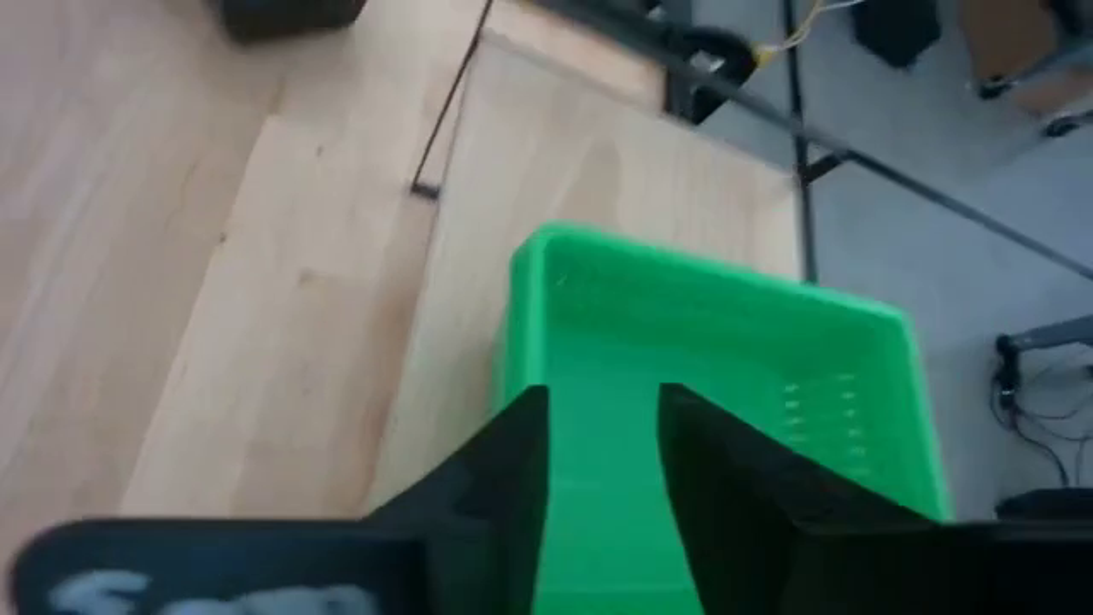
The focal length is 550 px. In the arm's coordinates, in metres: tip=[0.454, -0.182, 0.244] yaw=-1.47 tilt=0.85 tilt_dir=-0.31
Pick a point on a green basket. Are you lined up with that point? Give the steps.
Green basket: pixel (636, 316)
Where the gripper would land if lowered straight down: (390, 494)
Offset right in the image ≈ 0.046 m
Offset up in the image ≈ 0.047 m
Image right, in the arm's axes = (cos(yaw), sin(yaw)) = (cos(-1.47), sin(-1.47)) = (0.101, -0.995)
Image up, in the arm's axes = (-sin(yaw), cos(yaw)) = (0.995, 0.101)
Move = offset right × image right + offset up × image up = 0.046 × (0.101, -0.995) + 0.047 × (0.995, 0.101) = (0.051, -0.041) m
Target = tip + move = (0.454, -0.182) + (0.051, -0.041) = (0.505, -0.223) m
Length of the move = √(0.051² + (-0.041)²) = 0.065 m
Lined up (within 0.02 m)? 0.065 ≥ 0.02, so no
